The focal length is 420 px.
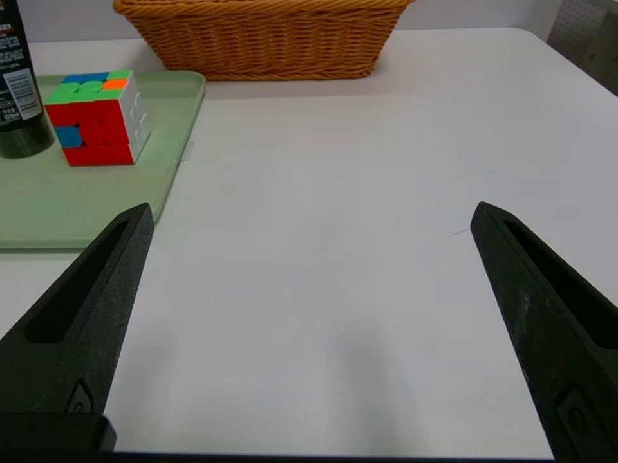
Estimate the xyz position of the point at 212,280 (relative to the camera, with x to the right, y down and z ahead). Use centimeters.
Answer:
(-5.7, 2.9, 24.0)

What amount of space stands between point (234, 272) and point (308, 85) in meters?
0.27

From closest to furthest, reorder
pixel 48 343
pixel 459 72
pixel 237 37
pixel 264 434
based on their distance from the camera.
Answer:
1. pixel 48 343
2. pixel 264 434
3. pixel 237 37
4. pixel 459 72

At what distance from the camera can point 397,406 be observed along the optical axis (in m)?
0.19

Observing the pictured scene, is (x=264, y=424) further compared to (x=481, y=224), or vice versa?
(x=264, y=424)

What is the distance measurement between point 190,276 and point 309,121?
204 millimetres

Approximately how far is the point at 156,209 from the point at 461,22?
512 millimetres

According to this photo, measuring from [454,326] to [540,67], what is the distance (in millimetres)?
394

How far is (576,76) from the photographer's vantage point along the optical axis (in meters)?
0.47

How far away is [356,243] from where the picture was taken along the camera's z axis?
0.27 m

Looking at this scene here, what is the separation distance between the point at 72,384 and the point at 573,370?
3.49 inches

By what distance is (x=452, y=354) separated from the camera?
210mm

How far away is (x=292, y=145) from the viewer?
0.35 meters

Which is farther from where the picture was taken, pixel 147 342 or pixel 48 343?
pixel 147 342

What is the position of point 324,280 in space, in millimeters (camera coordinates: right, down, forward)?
(8, 28, 242)

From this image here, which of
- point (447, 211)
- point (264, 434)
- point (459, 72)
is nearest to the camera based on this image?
point (264, 434)

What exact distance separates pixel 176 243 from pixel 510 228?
0.20 metres

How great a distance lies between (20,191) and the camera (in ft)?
0.98

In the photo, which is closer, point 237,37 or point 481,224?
point 481,224

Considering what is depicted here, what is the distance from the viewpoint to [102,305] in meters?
0.08

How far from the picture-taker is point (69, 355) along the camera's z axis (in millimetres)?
68

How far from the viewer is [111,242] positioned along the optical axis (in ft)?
0.32

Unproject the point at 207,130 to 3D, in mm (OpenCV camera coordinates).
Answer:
(-92, -92, 372)
